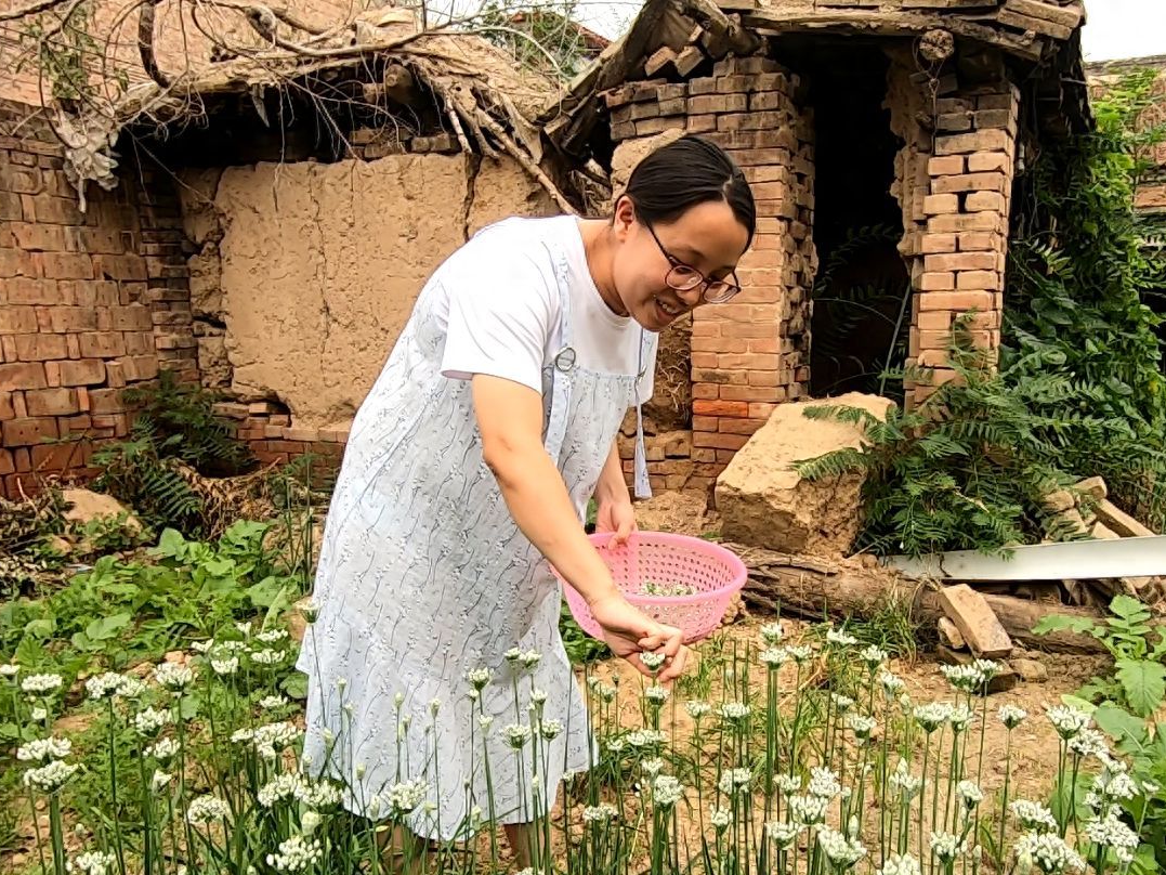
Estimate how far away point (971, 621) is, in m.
3.893
